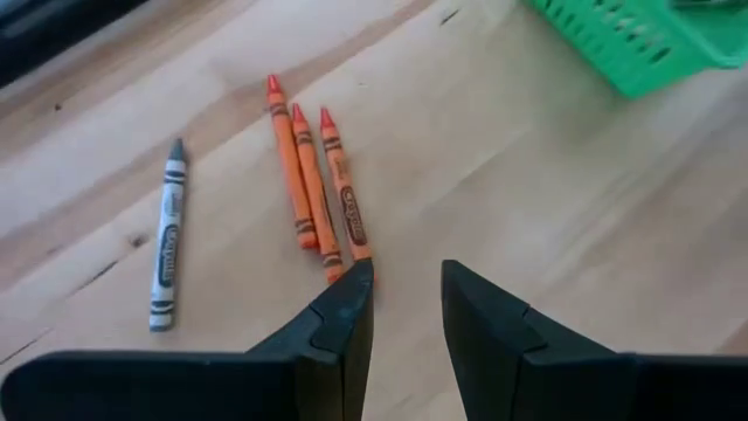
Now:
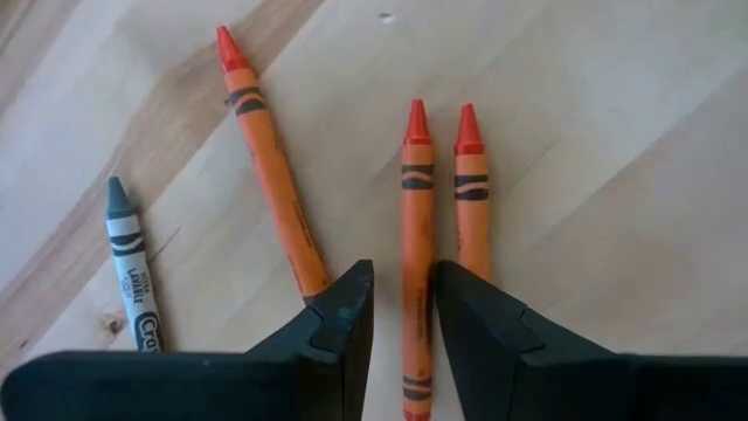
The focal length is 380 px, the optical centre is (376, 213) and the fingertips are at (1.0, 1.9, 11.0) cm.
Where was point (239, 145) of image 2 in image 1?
[269, 133]
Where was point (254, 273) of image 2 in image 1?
[256, 209]
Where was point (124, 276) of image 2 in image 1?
[167, 196]
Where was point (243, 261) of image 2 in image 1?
[251, 202]
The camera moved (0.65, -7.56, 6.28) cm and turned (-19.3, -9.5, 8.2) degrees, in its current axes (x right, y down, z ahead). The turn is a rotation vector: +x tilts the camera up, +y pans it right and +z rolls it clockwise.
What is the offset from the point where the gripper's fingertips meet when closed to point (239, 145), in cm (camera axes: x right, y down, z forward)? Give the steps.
In image 1: (269, 133)
Lens distortion: small
Without the rotation = (269, 133) rotated by (19.3, 9.5, -8.2) degrees = (304, 4)
Parallax in y = 4 - 145 = -141 px
Pixels from centre = 4 - 213 = -209 px
Depth = (focal length × move down - pixels from centre × move ahead) / parallax = (380 × (-7.56) - (-209) × 6.28) / (-141) = (-2872.8 - (-1312.52)) / (-141) = -1560.28 / (-141) = 11.1 cm
Right of the camera = (x - centre x) × depth / focal length = (239 - 376) × 11.1 / 380 = -4.0 cm
Down from the camera = (y - centre y) × depth / focal length = (145 - 213) × 11.1 / 380 = -2.0 cm
Offset = (right, down, depth) - fingertips = (-4.0, -2.0, 11.1) - (1.0, 1.9, 11.0) = (-5.0, -3.9, 0.1) cm
Would the fingertips close on that exact spot? no
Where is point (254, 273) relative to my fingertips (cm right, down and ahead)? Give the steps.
In image 1: (256, 209)
Lens distortion: small
Without the rotation = (256, 209) rotated by (19.3, 9.5, -8.2) degrees = (310, 92)
Parallax in y = 92 - 273 = -181 px
Pixels from centre = 92 - 213 = -121 px
Depth = (focal length × move down - pixels from centre × move ahead) / parallax = (380 × (-7.56) - (-121) × 6.28) / (-181) = (-2872.8 - (-759.88)) / (-181) = -2112.92 / (-181) = 11.7 cm
Right of the camera = (x - centre x) × depth / focal length = (254 - 376) × 11.7 / 380 = -3.8 cm
Down from the camera = (y - centre y) × depth / focal length = (273 - 213) × 11.7 / 380 = 1.8 cm
Offset = (right, down, depth) - fingertips = (-3.8, 1.8, 11.7) - (1.0, 1.9, 11.0) = (-4.8, -0.1, 0.7) cm
Would the fingertips close on that exact spot? maybe
